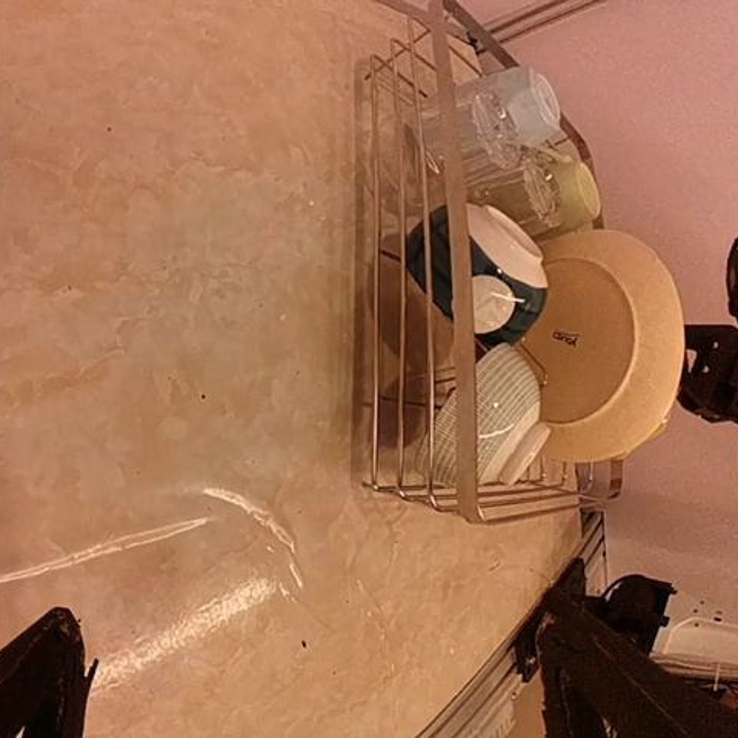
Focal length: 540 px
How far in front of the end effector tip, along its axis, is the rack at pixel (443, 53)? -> 34.2 cm ahead.
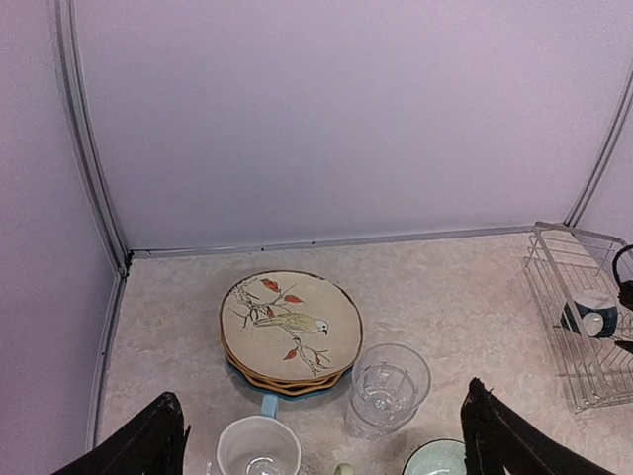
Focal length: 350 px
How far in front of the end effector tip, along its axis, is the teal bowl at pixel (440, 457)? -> 14.2 cm ahead.
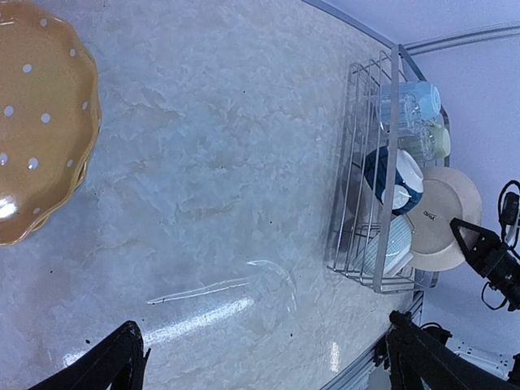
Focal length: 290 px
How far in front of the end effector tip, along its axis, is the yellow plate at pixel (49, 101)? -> 12.0 cm ahead.
